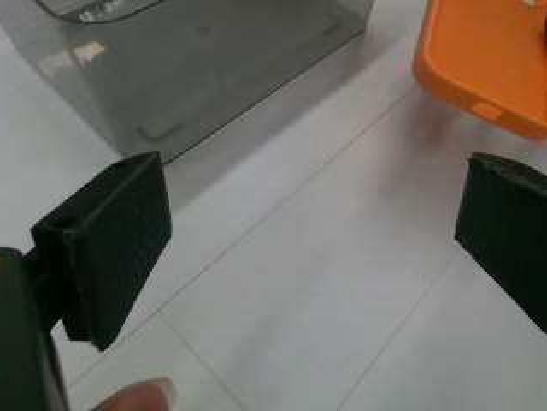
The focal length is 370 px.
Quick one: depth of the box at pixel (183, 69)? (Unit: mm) 181
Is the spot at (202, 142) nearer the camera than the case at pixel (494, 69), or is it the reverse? case at pixel (494, 69)
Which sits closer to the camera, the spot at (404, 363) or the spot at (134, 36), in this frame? spot at (134, 36)
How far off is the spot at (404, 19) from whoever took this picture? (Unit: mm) 315
